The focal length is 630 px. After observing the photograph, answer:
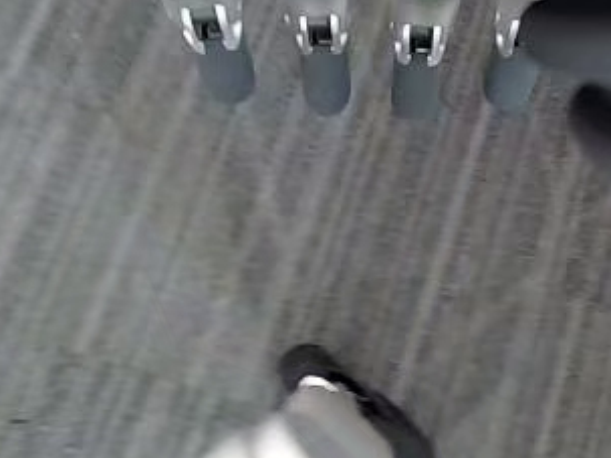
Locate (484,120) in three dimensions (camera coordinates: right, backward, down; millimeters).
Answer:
(192, -651, -117)

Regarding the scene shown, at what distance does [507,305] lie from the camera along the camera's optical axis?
62.5 cm

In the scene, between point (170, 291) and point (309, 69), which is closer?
point (309, 69)

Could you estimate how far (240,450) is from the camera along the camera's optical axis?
294mm

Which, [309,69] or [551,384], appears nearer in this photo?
[309,69]

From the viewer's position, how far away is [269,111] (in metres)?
0.647

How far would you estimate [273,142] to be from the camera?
642mm

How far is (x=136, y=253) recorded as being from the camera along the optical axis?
626 millimetres

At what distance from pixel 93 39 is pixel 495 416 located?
0.539 metres

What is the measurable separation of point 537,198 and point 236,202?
0.311 metres

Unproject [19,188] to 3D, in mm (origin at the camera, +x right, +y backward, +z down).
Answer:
(-255, -632, -37)

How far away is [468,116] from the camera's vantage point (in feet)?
2.137

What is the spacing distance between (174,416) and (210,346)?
6.9 centimetres

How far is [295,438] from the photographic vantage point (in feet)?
0.964

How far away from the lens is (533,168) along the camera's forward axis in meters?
0.645

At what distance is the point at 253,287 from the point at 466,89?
303mm

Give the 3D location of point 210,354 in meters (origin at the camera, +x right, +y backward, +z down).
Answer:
(-0.085, -0.614, 0.116)

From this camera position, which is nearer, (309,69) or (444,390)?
(309,69)

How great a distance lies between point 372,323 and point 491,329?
12.3 cm

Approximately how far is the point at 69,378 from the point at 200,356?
0.365 ft

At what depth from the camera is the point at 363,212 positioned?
63.5 centimetres
